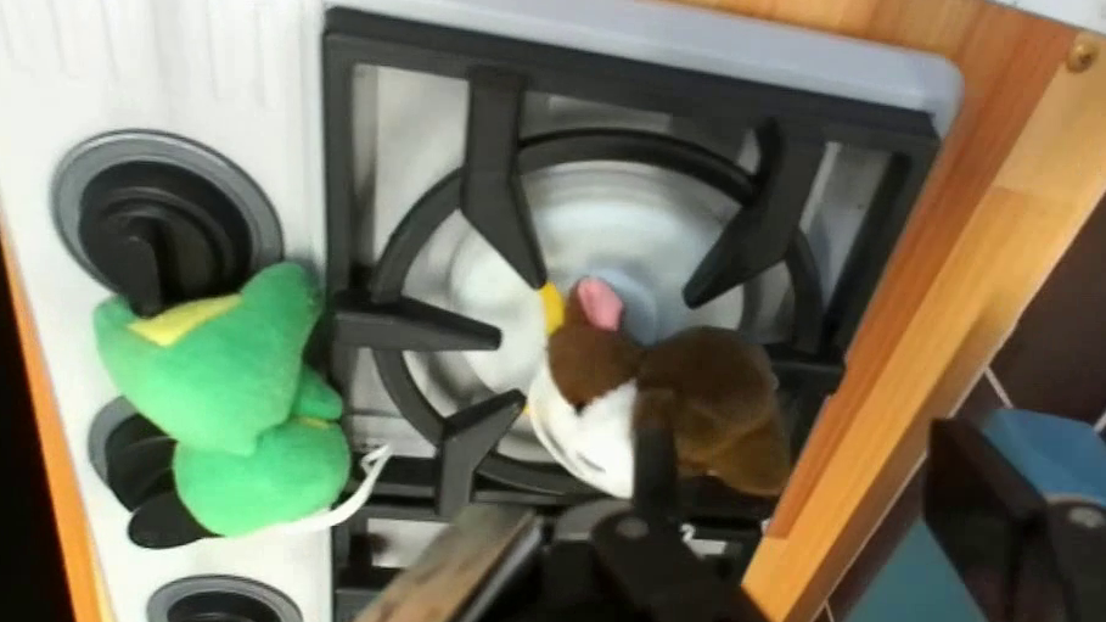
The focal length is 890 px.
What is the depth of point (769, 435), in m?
0.202
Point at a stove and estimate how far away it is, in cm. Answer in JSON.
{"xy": [459, 132], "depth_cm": 20.1}
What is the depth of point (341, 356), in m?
0.227
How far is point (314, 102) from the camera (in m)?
0.194
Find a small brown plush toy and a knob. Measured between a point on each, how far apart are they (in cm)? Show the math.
Small brown plush toy: pixel (691, 384), depth ≈ 19.2 cm
Knob: pixel (162, 225), depth ≈ 19.7 cm
Difference in the image plane ≈ 12.1 cm
Depth difference = 19.7 - 19.2 = 0.5 cm
Total distance = √(difference in the image plane² + depth difference²) = √(12.1² + 0.5²) = 12.1 cm
